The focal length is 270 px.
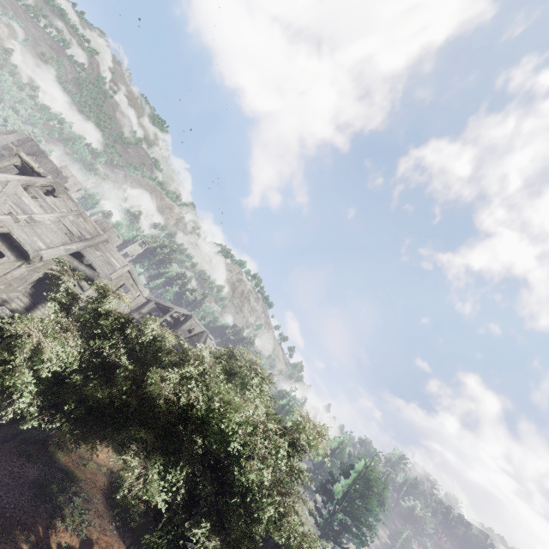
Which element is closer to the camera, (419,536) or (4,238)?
(4,238)

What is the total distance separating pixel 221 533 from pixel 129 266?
17.0 m

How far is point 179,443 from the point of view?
28.5 ft

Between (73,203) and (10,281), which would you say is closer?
(10,281)

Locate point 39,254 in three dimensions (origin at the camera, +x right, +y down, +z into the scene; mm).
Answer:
(-11259, -964, 13125)

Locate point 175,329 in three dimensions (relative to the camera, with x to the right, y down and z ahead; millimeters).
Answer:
(-13467, 7521, 37312)

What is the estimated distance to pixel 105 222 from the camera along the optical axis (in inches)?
1802

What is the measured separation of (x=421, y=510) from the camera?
74062 millimetres

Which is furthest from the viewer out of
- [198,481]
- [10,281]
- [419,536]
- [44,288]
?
[419,536]

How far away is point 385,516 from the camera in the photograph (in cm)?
4522

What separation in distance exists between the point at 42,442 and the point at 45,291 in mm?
8785

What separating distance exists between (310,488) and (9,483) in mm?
40188

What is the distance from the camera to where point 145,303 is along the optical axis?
42.1 metres

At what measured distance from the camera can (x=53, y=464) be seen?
1282 cm

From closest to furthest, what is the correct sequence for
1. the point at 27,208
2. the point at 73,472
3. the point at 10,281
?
the point at 73,472
the point at 10,281
the point at 27,208

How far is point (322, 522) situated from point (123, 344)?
2395cm

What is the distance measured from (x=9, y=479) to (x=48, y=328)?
7.03 meters

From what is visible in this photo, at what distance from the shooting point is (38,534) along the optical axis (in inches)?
352

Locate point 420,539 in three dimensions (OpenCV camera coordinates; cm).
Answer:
(3846, 6982, 7219)

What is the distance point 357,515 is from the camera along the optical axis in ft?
75.6

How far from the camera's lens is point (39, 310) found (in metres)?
17.3

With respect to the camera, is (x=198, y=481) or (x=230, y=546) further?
(x=198, y=481)

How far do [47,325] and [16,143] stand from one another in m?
49.7
